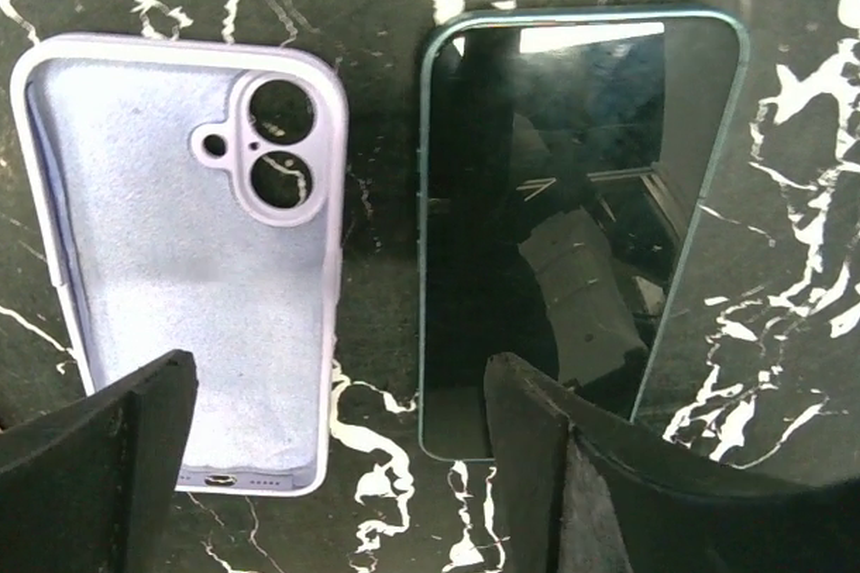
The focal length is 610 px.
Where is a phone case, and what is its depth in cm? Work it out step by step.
Location: (196, 269)
Endpoints: (48, 259), (339, 272)
Size in pixels = √((339 - 48)² + (272 - 259)²) = 291 px
Actual size ≈ 7.8 cm
Depth = focal length · actual size / size in pixels = 610 · 7.8 / 291 = 16.4 cm
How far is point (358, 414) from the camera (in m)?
0.211
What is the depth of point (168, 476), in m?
0.129
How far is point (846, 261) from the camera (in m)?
0.176
